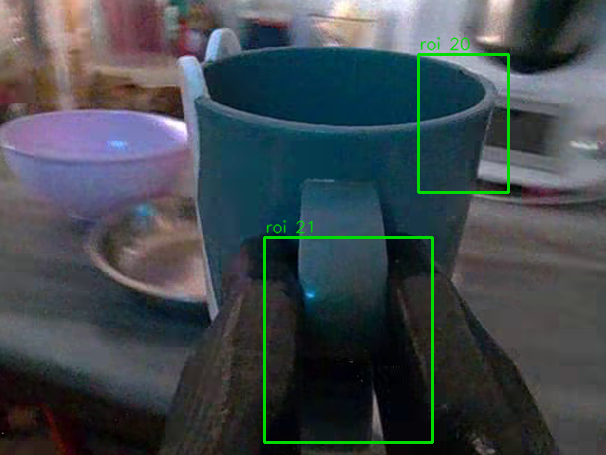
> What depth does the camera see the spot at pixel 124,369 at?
21.6 cm.
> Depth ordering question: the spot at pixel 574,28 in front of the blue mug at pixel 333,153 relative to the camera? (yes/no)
No.
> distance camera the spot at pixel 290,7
71.9 cm.
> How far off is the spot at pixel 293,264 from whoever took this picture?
8.2 cm.
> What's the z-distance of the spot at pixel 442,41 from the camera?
52.6 cm.
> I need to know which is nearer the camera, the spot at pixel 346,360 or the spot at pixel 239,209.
The spot at pixel 346,360.
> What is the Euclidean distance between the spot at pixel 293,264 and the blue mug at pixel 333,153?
2.2 cm.
